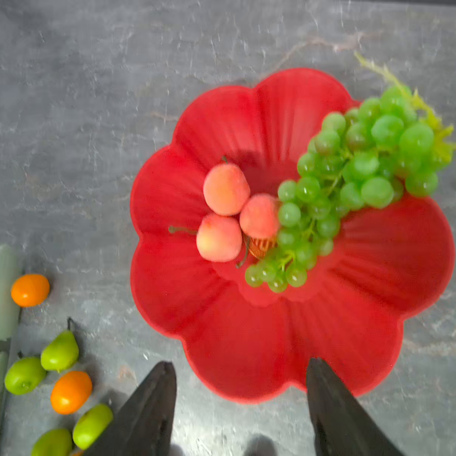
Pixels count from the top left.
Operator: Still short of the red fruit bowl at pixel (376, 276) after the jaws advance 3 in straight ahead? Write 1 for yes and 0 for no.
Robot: 1
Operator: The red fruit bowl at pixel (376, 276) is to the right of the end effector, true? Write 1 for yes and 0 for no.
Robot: 1
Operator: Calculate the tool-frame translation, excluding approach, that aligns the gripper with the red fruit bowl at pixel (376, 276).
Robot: 4.3 in right and 1.5 in down
